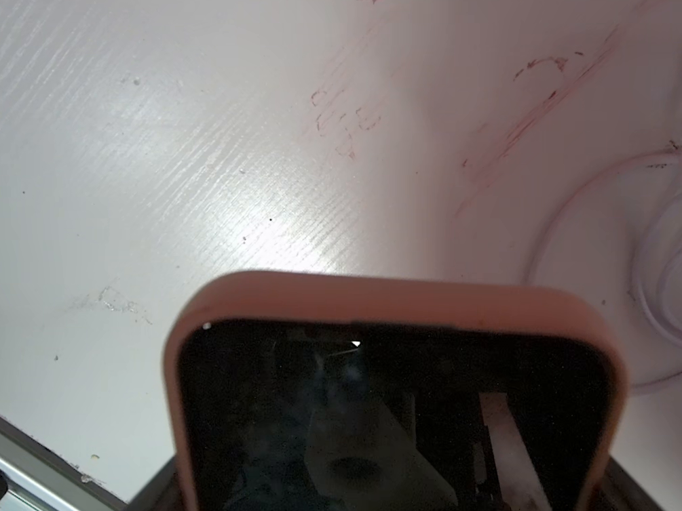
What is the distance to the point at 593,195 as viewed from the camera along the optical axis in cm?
18.9

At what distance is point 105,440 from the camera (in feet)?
0.908

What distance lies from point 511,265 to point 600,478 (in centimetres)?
13.4

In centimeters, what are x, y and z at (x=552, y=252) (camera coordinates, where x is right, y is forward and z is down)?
(9.7, 20.2, -0.2)

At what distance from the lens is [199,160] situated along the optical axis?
0.661ft

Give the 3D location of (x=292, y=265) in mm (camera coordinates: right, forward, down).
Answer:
(-21, 218, 3)

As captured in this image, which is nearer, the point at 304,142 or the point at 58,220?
the point at 304,142

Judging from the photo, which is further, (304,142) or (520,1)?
(304,142)

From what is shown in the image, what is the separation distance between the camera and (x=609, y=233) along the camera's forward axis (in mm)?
195

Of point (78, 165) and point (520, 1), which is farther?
point (78, 165)

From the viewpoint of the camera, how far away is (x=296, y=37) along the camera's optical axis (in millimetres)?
176

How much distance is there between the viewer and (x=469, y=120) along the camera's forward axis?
0.595 feet

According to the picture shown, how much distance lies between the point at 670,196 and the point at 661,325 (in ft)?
0.206

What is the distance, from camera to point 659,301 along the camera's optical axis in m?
0.206

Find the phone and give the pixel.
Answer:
[395,439]

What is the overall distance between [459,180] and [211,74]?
0.364 ft

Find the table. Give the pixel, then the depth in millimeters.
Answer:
[189,172], 204 millimeters

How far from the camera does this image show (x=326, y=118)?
18.8 cm

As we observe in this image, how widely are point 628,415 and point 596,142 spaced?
0.473 ft
